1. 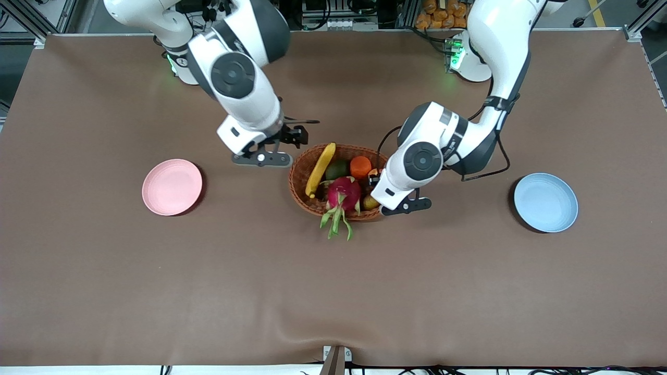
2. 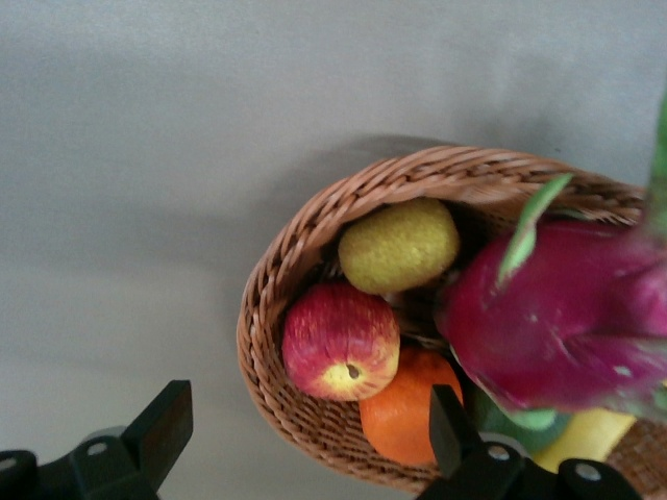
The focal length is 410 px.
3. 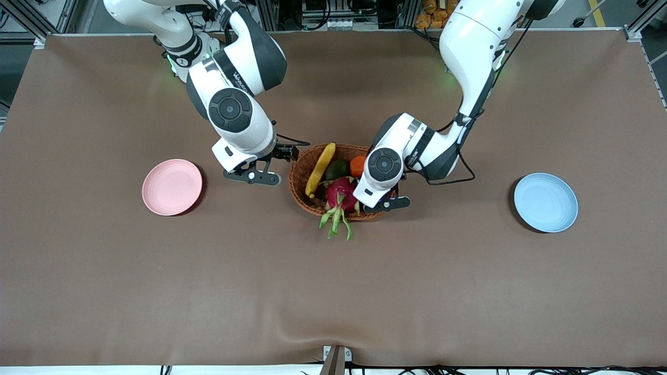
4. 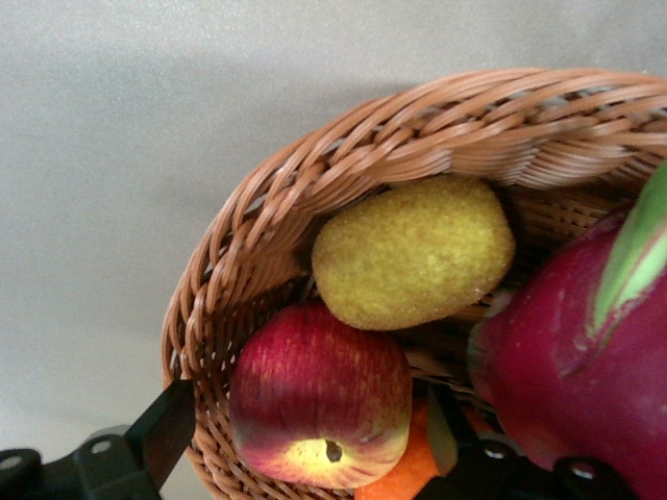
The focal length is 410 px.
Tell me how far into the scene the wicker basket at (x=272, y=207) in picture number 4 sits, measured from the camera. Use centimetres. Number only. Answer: 11.8
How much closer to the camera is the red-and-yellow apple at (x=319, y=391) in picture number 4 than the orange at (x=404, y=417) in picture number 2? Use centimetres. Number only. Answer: 10.9
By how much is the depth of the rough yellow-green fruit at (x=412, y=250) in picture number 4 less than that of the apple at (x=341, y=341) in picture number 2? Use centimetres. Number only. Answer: 10.0
